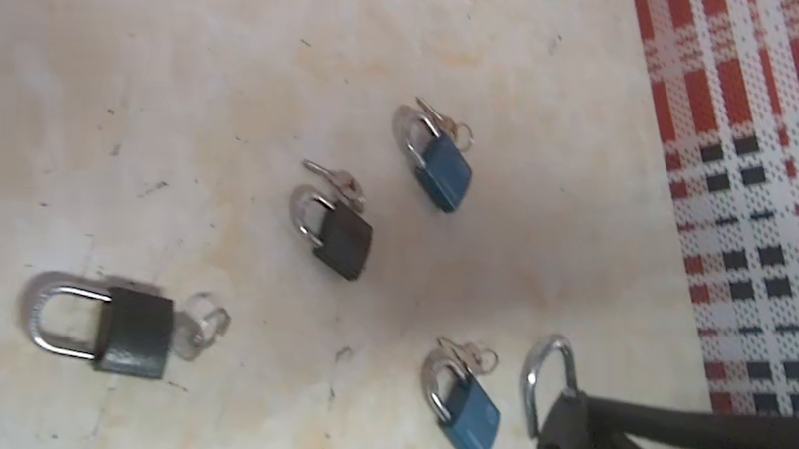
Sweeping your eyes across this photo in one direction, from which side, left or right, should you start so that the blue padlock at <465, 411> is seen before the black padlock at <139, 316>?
right
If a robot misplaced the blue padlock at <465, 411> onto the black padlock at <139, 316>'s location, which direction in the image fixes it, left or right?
right
